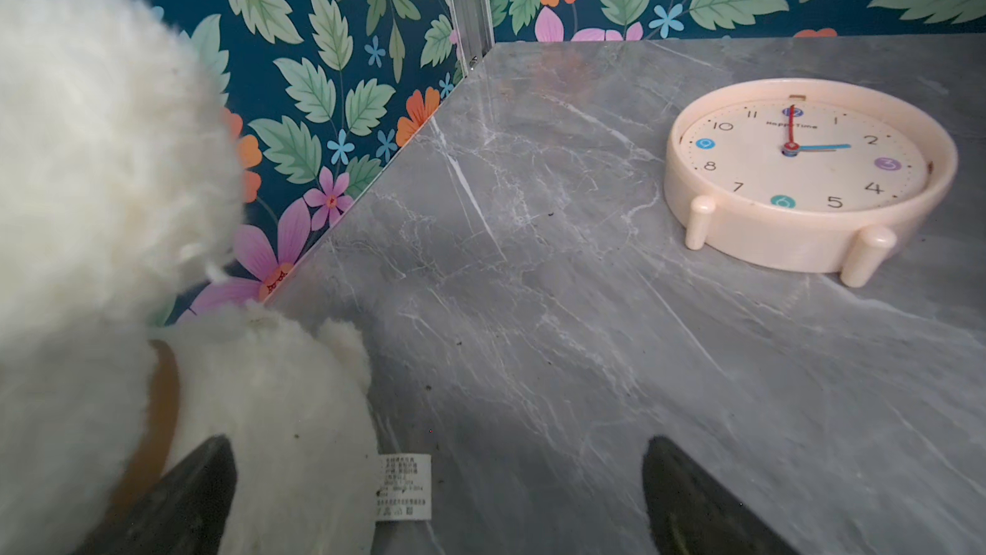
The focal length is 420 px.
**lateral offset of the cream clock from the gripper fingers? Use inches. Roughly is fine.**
right by 8 inches

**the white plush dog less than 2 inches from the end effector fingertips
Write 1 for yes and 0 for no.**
0

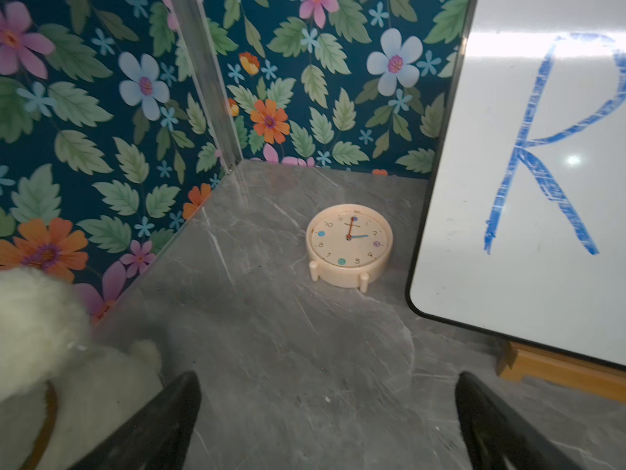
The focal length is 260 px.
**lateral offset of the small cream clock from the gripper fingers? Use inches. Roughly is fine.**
right by 1 inch

